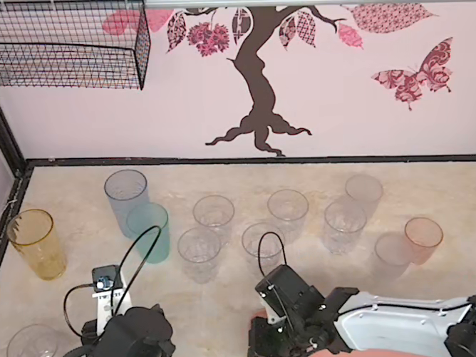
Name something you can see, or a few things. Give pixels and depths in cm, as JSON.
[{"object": "amber plastic cup", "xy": [37, 239], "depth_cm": 92.1}, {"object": "blue-grey plastic cup", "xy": [126, 190], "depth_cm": 104.3}, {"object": "orange-pink cup", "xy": [424, 235], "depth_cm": 100.6}, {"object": "black wire basket", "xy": [105, 45], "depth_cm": 81.6}, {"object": "pale pink cup", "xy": [392, 250], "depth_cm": 98.8}]
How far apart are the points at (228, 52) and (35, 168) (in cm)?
54.0
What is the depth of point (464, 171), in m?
1.217
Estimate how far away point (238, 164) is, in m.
1.234
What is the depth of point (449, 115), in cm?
118.8
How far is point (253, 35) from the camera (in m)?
1.035
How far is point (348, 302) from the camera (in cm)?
67.9
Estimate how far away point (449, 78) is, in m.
1.142
